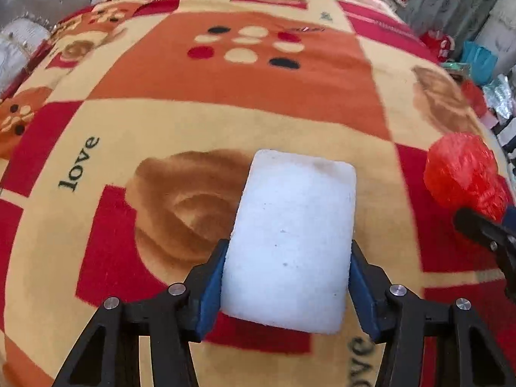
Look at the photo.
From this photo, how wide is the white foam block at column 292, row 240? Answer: Around 5.4 cm
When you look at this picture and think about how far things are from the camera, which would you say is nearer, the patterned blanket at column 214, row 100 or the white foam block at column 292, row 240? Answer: The white foam block
